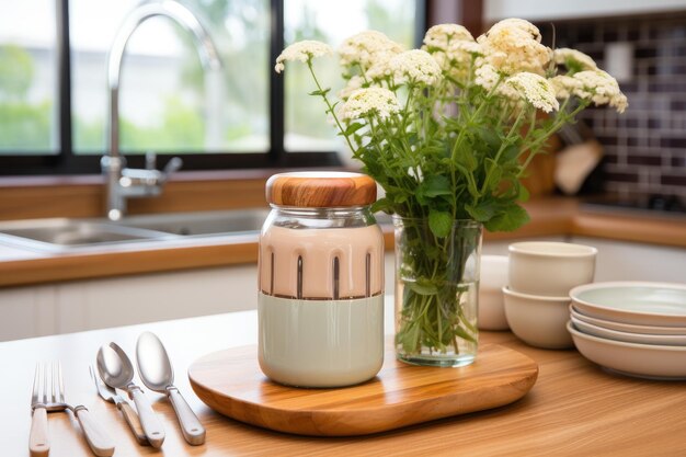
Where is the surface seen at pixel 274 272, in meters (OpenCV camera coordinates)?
(-0.07, 0.05, 1.05)

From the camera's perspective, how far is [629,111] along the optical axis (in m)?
3.60

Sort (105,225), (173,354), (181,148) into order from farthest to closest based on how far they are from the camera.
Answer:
(181,148) > (105,225) > (173,354)

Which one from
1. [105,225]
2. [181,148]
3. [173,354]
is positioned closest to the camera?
[173,354]

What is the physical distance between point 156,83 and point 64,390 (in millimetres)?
2192

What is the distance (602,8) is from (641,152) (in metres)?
0.67

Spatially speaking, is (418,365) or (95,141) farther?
(95,141)

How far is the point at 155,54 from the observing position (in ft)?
10.4

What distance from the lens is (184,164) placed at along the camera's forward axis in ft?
10.5

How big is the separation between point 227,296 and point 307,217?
4.28 ft

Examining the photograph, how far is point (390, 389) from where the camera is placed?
3.51 feet

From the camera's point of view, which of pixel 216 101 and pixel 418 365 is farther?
pixel 216 101

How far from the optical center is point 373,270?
3.50 ft

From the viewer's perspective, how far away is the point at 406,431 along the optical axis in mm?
1026

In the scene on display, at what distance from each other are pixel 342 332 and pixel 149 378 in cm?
24

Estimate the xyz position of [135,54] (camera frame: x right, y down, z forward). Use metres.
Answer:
(-0.67, -0.56, 3.12)

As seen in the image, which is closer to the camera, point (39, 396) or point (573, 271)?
point (39, 396)

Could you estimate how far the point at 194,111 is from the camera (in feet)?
10.8

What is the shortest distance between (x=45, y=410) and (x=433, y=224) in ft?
1.54

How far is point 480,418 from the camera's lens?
1.08m

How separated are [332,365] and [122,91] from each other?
225cm

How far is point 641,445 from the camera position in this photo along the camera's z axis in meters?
0.98

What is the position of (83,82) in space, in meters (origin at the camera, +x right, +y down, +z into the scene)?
(-0.80, -0.45, 3.00)
